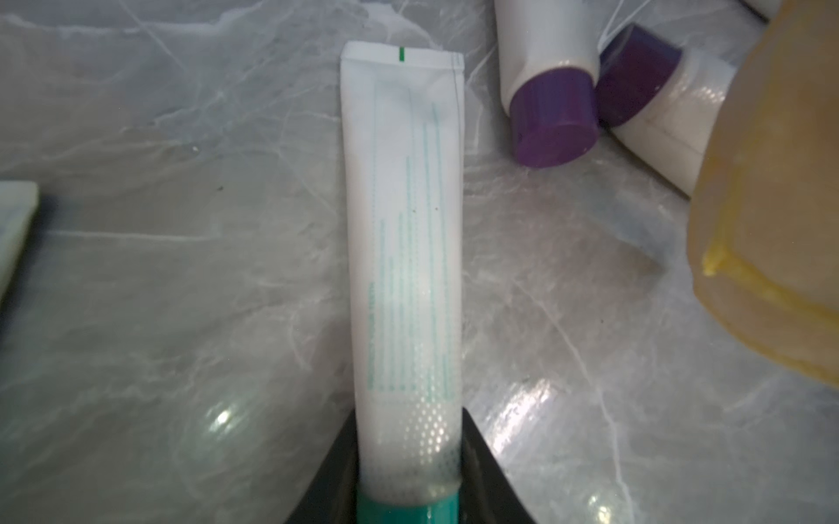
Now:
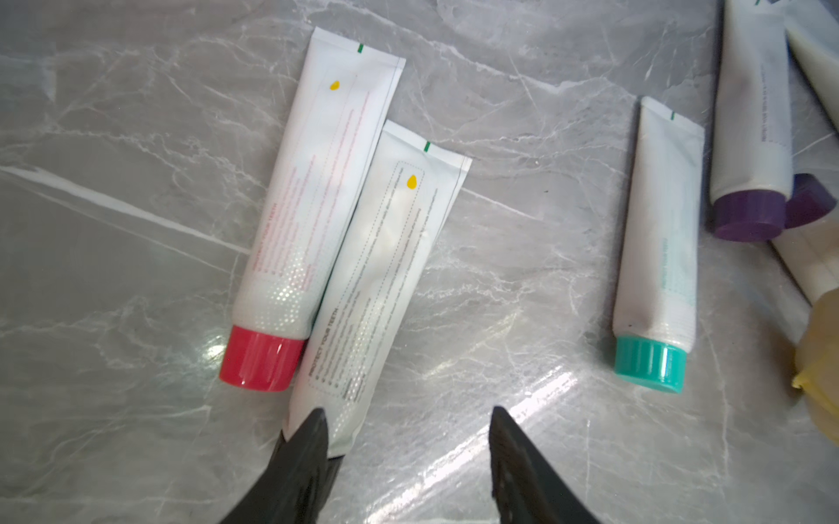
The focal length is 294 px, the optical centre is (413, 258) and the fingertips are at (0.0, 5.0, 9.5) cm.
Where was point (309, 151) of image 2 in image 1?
out of view
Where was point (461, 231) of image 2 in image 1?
[64, 304]
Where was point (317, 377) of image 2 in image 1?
out of view
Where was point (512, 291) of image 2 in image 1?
[180, 373]
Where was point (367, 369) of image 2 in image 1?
out of view
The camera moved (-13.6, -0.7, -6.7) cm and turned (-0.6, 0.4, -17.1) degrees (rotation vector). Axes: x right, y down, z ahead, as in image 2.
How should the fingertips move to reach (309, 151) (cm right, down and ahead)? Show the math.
In image 1: out of view, so can't triangulate
Depth ~ 13.8 cm
Right of the camera ~ -4.9 cm
Down from the camera ~ -4.7 cm
From the fingertips = (right, down, depth) - fingertips = (-4.9, -4.7, 13.8) - (0.0, 5.0, 9.5) = (-4.9, -9.7, 4.3) cm
Is that point where the fingertips would close? no
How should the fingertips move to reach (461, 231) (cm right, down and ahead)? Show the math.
In image 1: (64, 304)
Lens distortion: small
With the camera's turn undone = (64, 304) rotated by (0.6, -0.4, 17.1) degrees = (61, 195)
Parallax in x = 61 - 461 = -400 px
Pixels from centre = 61 - 413 = -352 px
Depth = (focal length * move right - pixels from centre * move ahead) / parallax = (294 * (-13.6) - (-352) * (-6.7)) / (-400) = (-3998.4 - 2358.4) / (-400) = -6356.8 / (-400) = 15.9 cm
Right of the camera ~ 2.6 cm
Down from the camera ~ -1.3 cm
From the fingertips = (right, down, depth) - fingertips = (2.6, -1.3, 15.9) - (0.0, 5.0, 9.5) = (2.6, -6.3, 6.4) cm
Is that point where the fingertips would close? no
